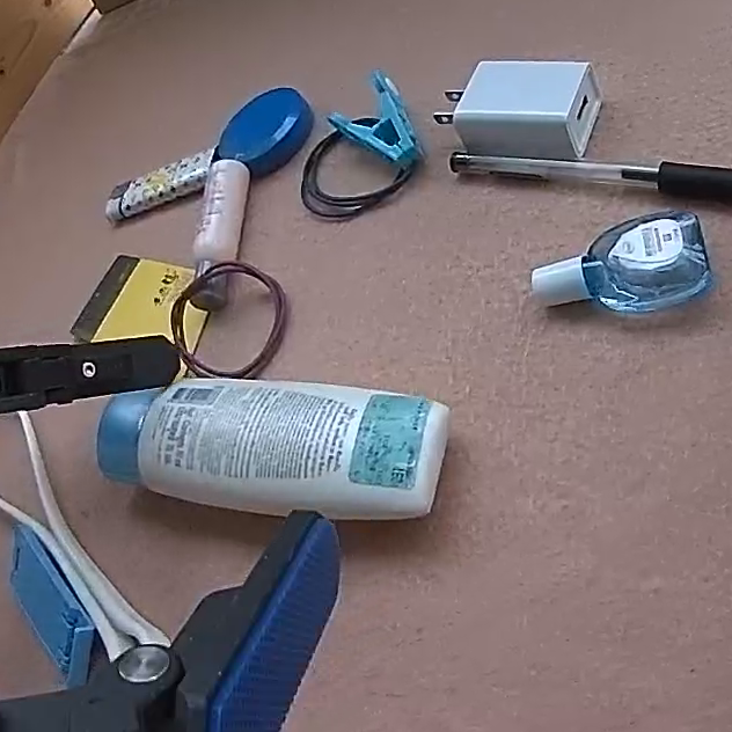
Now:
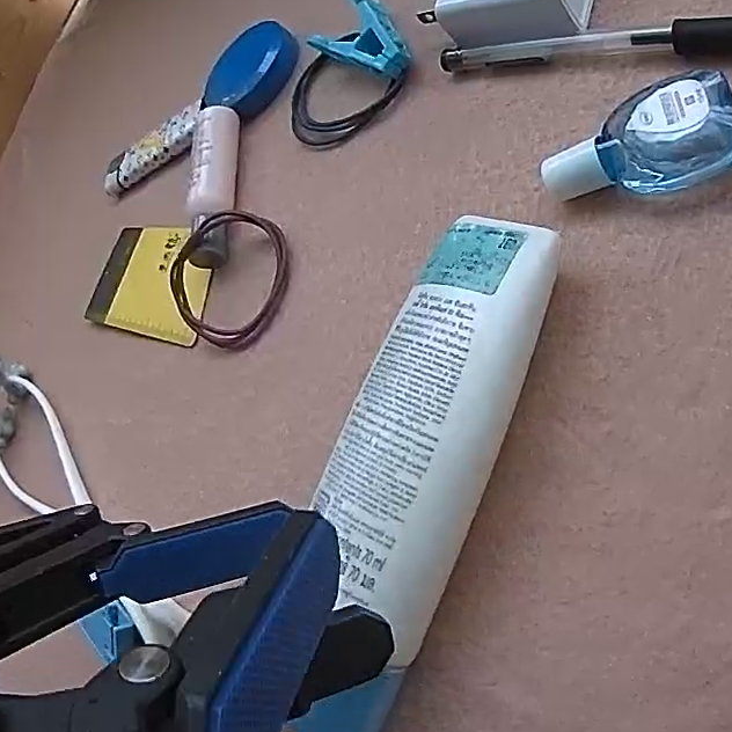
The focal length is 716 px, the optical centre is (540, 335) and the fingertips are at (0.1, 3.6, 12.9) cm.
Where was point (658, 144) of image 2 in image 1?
[635, 270]
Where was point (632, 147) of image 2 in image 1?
[613, 270]
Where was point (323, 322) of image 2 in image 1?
[314, 378]
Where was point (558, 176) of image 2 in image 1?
[546, 285]
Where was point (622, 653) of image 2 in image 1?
[560, 693]
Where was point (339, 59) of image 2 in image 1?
[355, 140]
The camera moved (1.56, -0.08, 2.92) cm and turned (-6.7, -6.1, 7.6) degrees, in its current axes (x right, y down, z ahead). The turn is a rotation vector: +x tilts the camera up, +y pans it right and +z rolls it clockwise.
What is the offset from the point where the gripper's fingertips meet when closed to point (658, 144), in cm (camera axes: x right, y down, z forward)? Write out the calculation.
Same point in image 1: (635, 270)
Lens distortion: too large to triangulate
Depth by eye ≈ 16.2 cm
Right of the camera ≈ 2.8 cm
Down from the camera ≈ -4.5 cm
Offset = (right, down, depth) − fingertips = (2.8, -4.5, 16.2) − (0.1, 3.6, 12.9) = (2.7, -8.1, 3.3) cm
Would the fingertips close on that exact spot? no
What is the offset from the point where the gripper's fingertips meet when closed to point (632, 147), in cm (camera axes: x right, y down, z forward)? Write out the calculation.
Same point in image 1: (613, 270)
Lens distortion: too large to triangulate
Depth by eye ≈ 16.7 cm
Right of the camera = (x − centre x) × depth / focal length = (632 − 540) × 16.7 / 716 = 2.1 cm
Down from the camera = (y − centre y) × depth / focal length = (147 − 335) × 16.7 / 716 = -4.4 cm
Offset = (right, down, depth) − fingertips = (2.1, -4.4, 16.7) − (0.1, 3.6, 12.9) = (2.0, -8.0, 3.8) cm
Would the fingertips close on that exact spot? no
